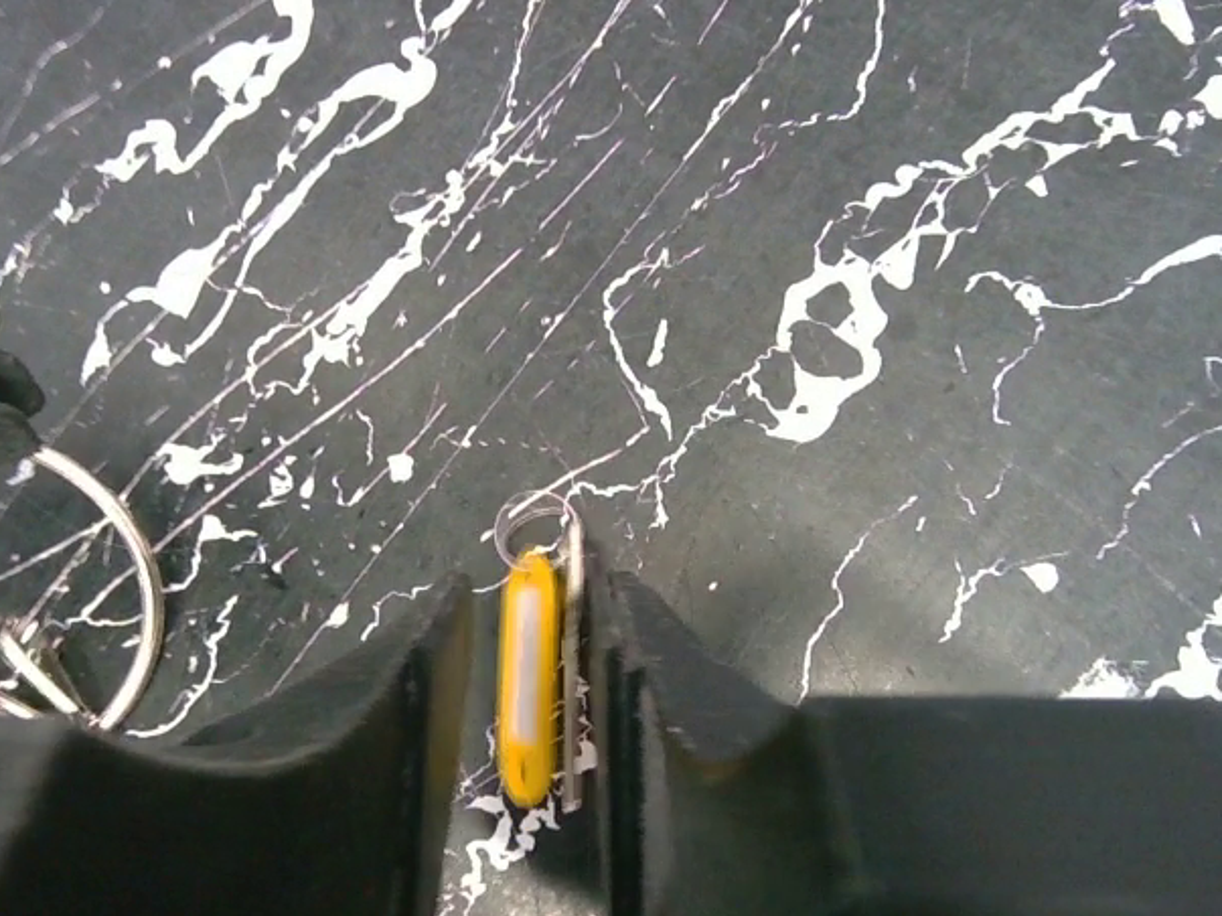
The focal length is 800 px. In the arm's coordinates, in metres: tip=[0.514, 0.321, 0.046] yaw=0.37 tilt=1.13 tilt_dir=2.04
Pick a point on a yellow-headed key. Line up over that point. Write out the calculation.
Yellow-headed key: at (529, 598)
Going straight down, the gripper lands at: (535, 585)
Offset right in the picture ≈ -0.001 m
Offset up in the picture ≈ -0.003 m
Picture right, in the arm's axes = (cos(yaw), sin(yaw)) = (cos(0.37), sin(0.37)) = (0.932, 0.362)
Picture up, in the arm's axes = (-sin(yaw), cos(yaw)) = (-0.362, 0.932)
Move = offset right × picture right + offset up × picture up = -0.001 × (0.932, 0.362) + (-0.003) × (-0.362, 0.932) = (0.000, -0.003) m
Target = tip + move = (0.514, 0.321) + (0.000, -0.003) = (0.514, 0.318) m
Distance to move = √(0.000² + (-0.003)²) = 0.003 m
Lined up before the move (within 0.02 m)? 0.003 < 0.02, so yes
